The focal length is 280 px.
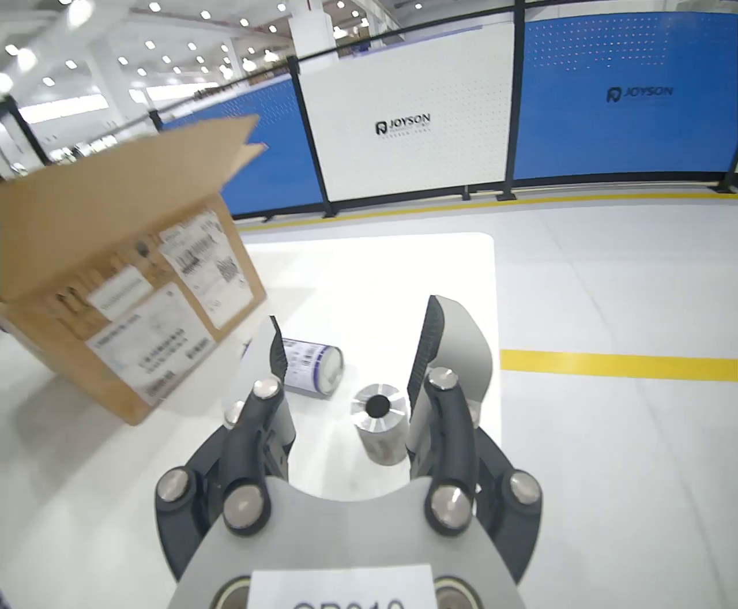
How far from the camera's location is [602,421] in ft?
2.404

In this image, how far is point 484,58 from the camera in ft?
5.480

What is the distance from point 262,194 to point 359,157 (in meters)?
1.072

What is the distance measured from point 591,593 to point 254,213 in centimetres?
323.8

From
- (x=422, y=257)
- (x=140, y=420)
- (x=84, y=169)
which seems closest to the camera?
(x=84, y=169)

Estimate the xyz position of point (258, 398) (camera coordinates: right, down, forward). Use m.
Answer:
(-0.031, 0.028, 0.085)

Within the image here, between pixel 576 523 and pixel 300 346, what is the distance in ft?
2.499

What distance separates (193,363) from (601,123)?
2620 mm

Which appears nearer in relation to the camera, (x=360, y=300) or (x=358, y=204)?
(x=360, y=300)

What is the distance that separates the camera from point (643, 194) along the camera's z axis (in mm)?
1724

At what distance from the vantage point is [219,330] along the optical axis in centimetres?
34.4

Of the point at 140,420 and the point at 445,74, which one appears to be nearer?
the point at 140,420

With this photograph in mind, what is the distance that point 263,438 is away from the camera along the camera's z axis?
75 millimetres

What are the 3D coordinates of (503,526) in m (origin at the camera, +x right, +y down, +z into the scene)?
(0.033, 0.051, 0.062)

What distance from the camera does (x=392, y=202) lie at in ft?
8.049

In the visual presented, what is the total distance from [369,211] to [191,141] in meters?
2.275

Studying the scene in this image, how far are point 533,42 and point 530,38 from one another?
3.0cm

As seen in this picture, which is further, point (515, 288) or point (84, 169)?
point (515, 288)

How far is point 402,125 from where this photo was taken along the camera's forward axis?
2046 mm

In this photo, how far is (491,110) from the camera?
6.035 ft

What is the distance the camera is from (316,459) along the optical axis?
0.213 metres

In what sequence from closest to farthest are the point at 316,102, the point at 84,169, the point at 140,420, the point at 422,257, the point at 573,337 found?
the point at 84,169
the point at 140,420
the point at 422,257
the point at 573,337
the point at 316,102

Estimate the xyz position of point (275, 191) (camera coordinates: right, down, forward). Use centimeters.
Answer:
(-82.2, -109.9, 266.2)
